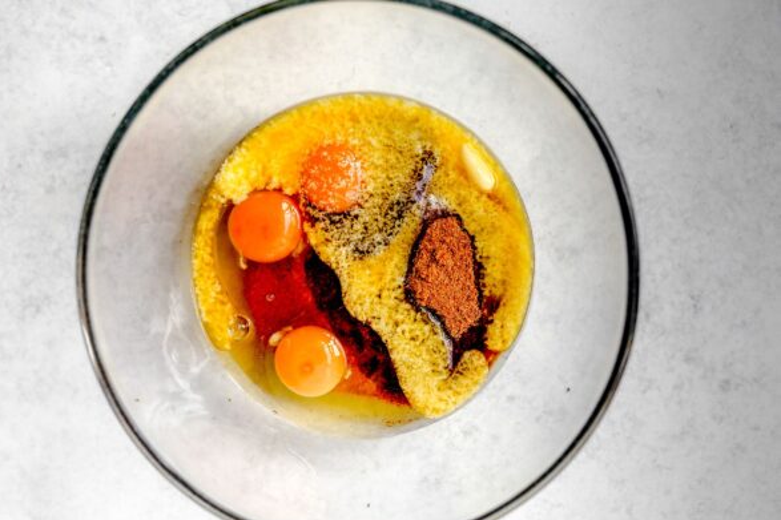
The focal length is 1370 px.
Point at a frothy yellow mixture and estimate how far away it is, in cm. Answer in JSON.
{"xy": [379, 230], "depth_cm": 69.9}
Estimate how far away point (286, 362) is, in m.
0.695
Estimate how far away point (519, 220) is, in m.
0.685
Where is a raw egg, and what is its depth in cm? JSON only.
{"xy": [310, 361], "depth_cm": 69.2}
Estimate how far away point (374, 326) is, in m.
0.704
